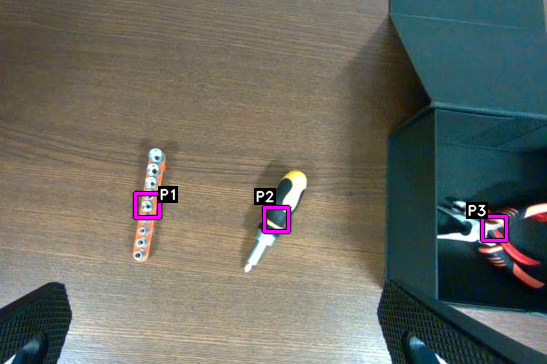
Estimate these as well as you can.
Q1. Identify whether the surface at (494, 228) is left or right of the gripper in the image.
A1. Right

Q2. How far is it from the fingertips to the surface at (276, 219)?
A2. 25.1 cm

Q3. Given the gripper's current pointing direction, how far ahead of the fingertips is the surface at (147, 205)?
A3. 23.0 cm

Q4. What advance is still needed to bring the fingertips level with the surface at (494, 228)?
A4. 22.4 cm

